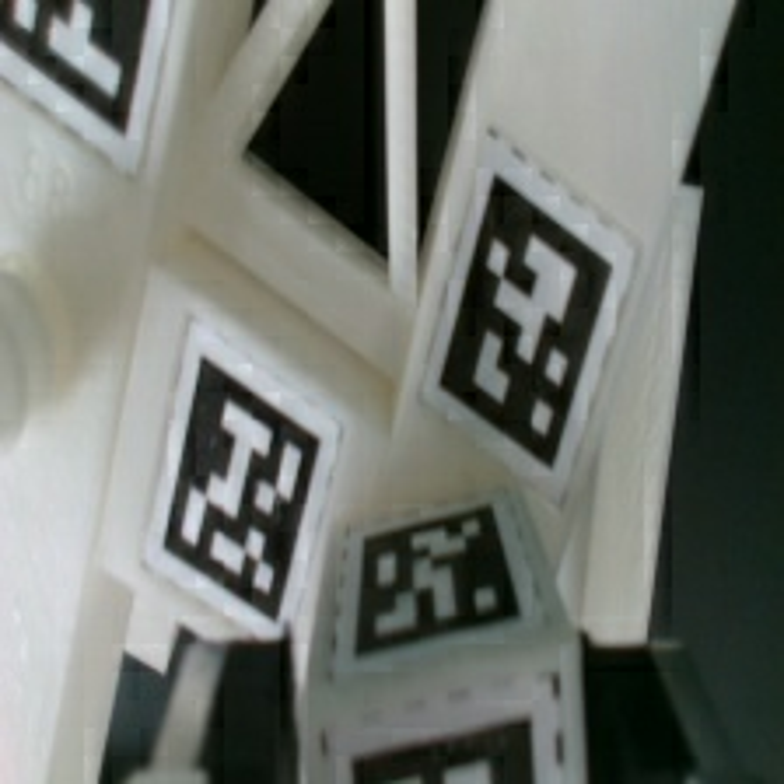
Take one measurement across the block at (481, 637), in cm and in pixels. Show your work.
Actual size ≈ 2.9 cm
Opposite edges: (320, 637), (575, 637)
Size in the image = 575 - 320 = 255 px
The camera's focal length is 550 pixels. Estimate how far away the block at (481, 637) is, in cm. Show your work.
Distance from the camera = focal length · actual size / size in the image = 550 · 2.9 / 255 = 6.3 cm
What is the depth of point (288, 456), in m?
0.086
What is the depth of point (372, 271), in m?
0.089
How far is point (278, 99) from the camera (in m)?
0.175
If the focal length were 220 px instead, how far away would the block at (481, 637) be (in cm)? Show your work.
Distance from the camera = focal length · actual size / size in the image = 220 · 2.9 / 255 = 2.5 cm
